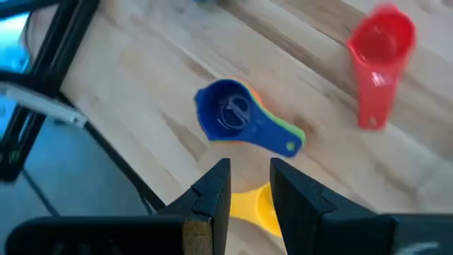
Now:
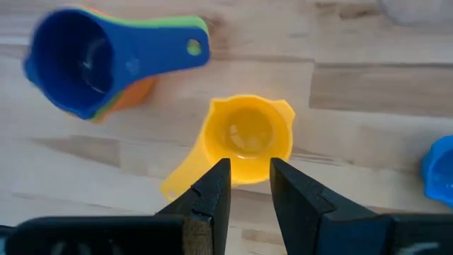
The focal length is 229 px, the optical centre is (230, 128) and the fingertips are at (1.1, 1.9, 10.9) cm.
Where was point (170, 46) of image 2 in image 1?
[279, 138]
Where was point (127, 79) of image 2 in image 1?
[247, 137]
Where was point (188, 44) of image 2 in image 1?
[288, 142]
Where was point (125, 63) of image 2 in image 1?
[252, 128]
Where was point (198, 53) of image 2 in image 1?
[291, 149]
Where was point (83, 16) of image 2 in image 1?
[243, 89]
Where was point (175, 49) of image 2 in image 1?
[280, 141]
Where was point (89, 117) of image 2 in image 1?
[211, 140]
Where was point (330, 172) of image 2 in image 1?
out of view
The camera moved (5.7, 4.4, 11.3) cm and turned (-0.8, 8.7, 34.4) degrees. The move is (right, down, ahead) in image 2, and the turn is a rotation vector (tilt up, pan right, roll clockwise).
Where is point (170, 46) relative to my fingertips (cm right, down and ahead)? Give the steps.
Match in image 1: (279, 138)
Lens distortion: small
Without the rotation = (279, 138) rotated by (0.8, -8.7, -34.4) degrees = (242, 116)
Disparity in x = 242 - 170 = 72 px
Pixels from centre = 242 - 230 = 12 px
Depth = (focal length * move right - pixels from centre * move ahead) / disparity = (229 * 5.7 - 12 * 11.3) / 72 = (1305.3 - 135.6) / 72 = 1169.7 / 72 = 16.2 cm
Right of the camera = (x - centre x) * depth / focal length = (170 - 230) * 16.2 / 229 = -4.2 cm
Down from the camera = (y - centre y) * depth / focal length = (46 - 128) * 16.2 / 229 = -5.8 cm
Offset = (right, down, depth) - fingertips = (-4.2, -5.8, 16.2) - (1.1, 1.9, 10.9) = (-5.3, -7.7, 5.3) cm
Between the fingers? no
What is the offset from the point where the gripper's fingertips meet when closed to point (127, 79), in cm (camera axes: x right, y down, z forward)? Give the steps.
Match in image 1: (247, 137)
Lens distortion: small
Without the rotation = (247, 137) rotated by (0.8, -8.7, -34.4) degrees = (215, 133)
Disparity in x = 215 - 127 = 88 px
Pixels from centre = 215 - 230 = -15 px
Depth = (focal length * move right - pixels from centre * move ahead) / disparity = (229 * 5.7 - (-15) * 11.3) / 88 = (1305.3 - (-169.5)) / 88 = 1474.8 / 88 = 16.8 cm
Right of the camera = (x - centre x) * depth / focal length = (127 - 230) * 16.8 / 229 = -7.6 cm
Down from the camera = (y - centre y) * depth / focal length = (79 - 128) * 16.8 / 229 = -3.6 cm
Offset = (right, down, depth) - fingertips = (-7.6, -3.6, 16.8) - (1.1, 1.9, 10.9) = (-8.7, -5.5, 5.9) cm
Between the fingers? no
